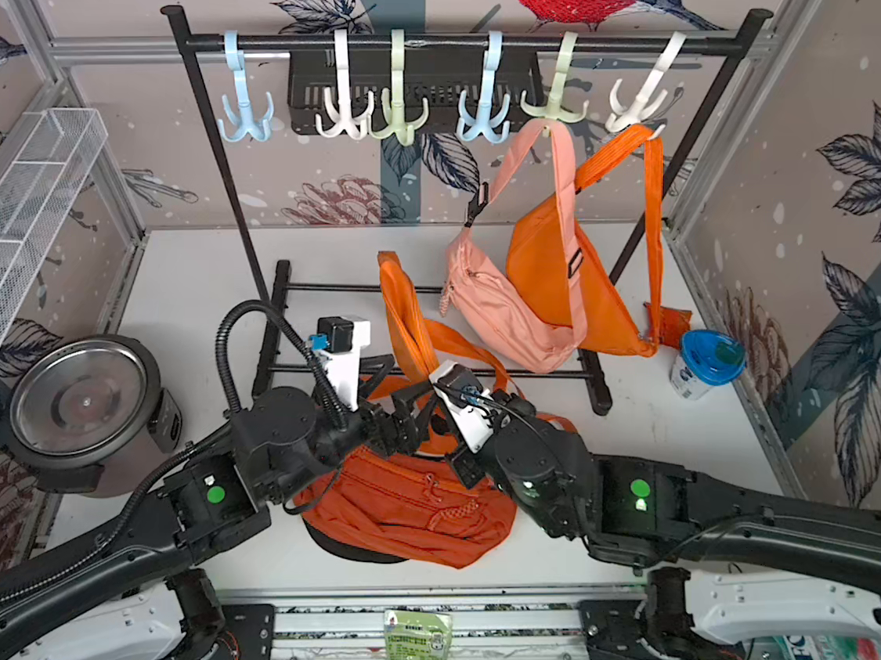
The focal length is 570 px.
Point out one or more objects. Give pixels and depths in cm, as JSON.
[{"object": "aluminium base rail", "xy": [514, 653], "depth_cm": 73.5}, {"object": "white wire mesh basket", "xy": [18, 212], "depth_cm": 82.5}, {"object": "green snack packet", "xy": [417, 643], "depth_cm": 73.1}]
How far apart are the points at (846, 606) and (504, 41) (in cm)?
62.5
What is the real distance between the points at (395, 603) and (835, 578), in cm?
51.4
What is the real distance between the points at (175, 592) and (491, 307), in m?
0.595
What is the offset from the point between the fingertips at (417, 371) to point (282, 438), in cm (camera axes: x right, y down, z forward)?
-12.5, 2.7, -17.5
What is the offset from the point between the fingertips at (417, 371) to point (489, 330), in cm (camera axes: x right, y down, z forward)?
14.1, -1.8, 29.1
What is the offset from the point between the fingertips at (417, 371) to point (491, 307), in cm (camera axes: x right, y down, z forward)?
14.3, -5.7, 28.7
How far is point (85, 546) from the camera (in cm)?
46.6
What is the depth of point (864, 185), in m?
0.752
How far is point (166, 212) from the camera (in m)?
1.253
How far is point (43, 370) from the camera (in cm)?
81.7
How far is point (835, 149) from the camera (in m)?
0.806
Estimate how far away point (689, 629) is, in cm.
62.2
